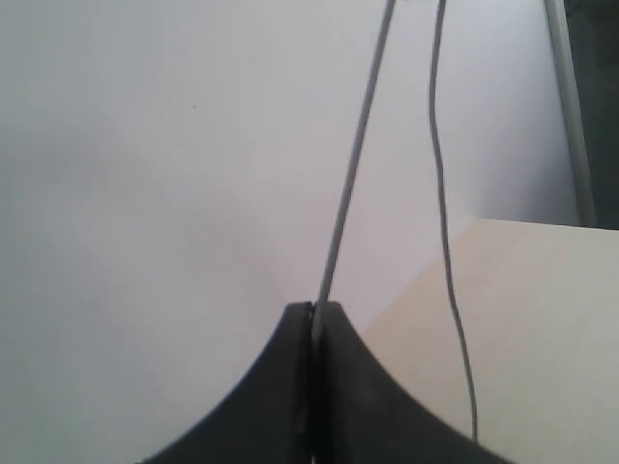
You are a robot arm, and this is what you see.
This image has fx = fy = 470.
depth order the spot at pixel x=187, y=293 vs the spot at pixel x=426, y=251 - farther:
the spot at pixel x=426, y=251
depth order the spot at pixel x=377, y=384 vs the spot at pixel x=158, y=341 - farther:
the spot at pixel x=158, y=341
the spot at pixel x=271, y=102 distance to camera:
76.2 centimetres
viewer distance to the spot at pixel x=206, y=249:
70.6 centimetres
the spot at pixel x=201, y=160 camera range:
69.0 centimetres
